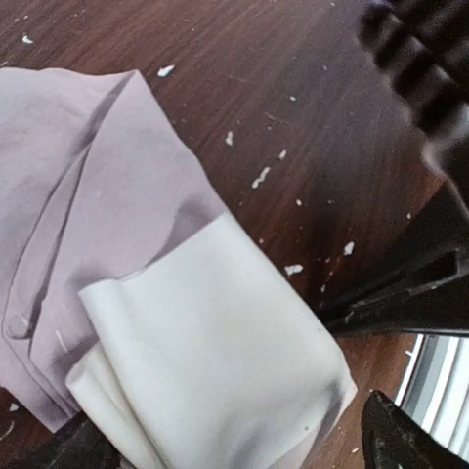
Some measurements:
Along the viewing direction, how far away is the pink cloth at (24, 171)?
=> about 96 mm
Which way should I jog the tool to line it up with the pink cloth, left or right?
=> left
